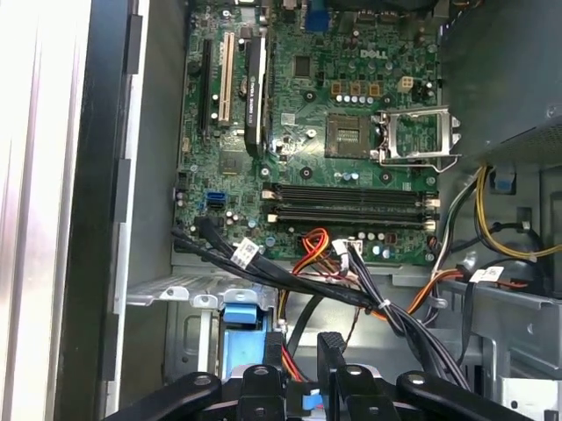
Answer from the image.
Prompt: Could you estimate how far pixel (133, 137) is from the camera? No need to be exact.
Response: 7 inches.

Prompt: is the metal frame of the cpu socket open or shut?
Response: it's swung open, leaving the socket uncovered.

Prompt: How distant is the spot at (241, 322) from pixel (478, 124)? No need to be exact.
Response: 10 inches.

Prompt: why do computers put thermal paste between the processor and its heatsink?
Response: it fills the tiny air gaps between them so heat passes to the heatsink more easily.

Prompt: Which is the more faraway one, the spot at (241, 322) or pixel (537, 166)?
Response: Pixel (537, 166).

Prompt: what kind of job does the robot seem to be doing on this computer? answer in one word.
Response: disassembly

Prompt: depth of pixel (101, 51)
No need to be exact.
Response: 7 inches.

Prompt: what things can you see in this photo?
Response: there's an open metal computer case with a green dell motherboard, memory slots, bundles of cables, some blue plastic parts and a black gripper at the bottom.

